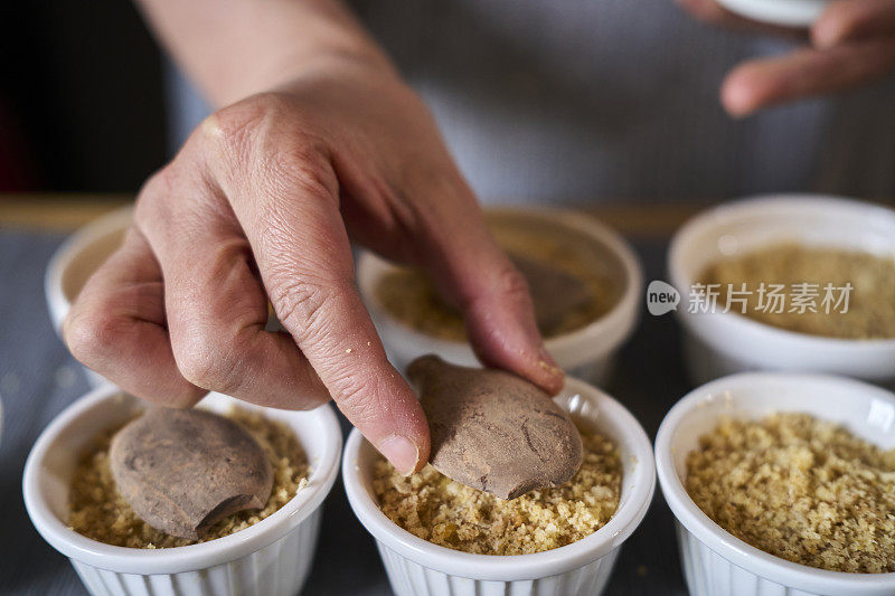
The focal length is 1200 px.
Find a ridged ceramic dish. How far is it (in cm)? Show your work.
Pixel: (565, 347)
Opposite edges: (373, 318), (641, 291)
Size in pixels = sqrt((641 - 373)^2 + (318 - 291)^2) = 269 px
Real size ≈ 8.3 cm
Depth = focal length * real size / size in pixels = 1200 * 8.3 / 269 = 37.0 cm
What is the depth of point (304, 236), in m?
0.288
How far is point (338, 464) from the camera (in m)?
0.304
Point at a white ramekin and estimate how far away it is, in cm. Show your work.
Pixel: (190, 565)
Opposite edges: (25, 493), (318, 527)
Size in pixels = sqrt((318 - 25)^2 + (527 - 493)^2) = 295 px
Real size ≈ 7.2 cm
Depth = focal length * real size / size in pixels = 1200 * 7.2 / 295 = 29.3 cm
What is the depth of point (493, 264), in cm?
32.9
